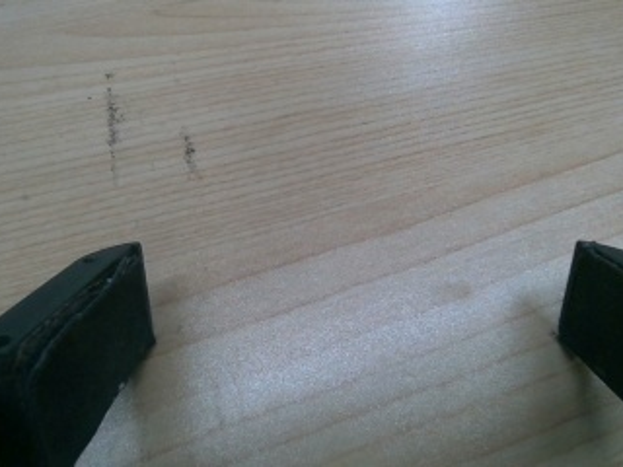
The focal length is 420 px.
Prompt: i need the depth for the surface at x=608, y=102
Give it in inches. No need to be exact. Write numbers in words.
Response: five inches

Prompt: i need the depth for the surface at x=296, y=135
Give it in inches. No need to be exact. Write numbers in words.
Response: five inches

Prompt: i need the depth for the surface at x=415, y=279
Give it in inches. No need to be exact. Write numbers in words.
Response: four inches

